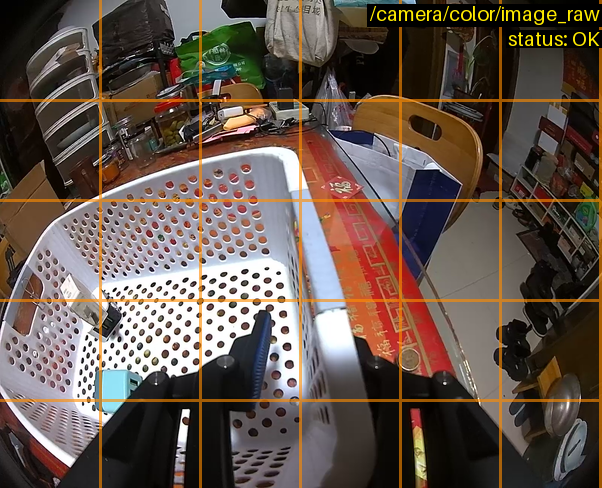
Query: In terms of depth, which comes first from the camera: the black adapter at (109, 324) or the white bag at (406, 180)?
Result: The black adapter.
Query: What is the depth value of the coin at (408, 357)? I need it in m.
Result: Roughly 0.174 metres.
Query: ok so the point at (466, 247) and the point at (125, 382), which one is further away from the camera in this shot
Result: The point at (466, 247).
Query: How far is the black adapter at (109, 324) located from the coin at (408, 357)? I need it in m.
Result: Roughly 0.307 metres.
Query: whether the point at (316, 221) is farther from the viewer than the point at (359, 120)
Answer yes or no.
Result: No.
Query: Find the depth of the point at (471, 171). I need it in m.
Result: Roughly 0.333 metres.
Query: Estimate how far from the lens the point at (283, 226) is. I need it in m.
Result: Roughly 0.209 metres.
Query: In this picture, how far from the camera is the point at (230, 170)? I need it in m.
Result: Roughly 0.170 metres.
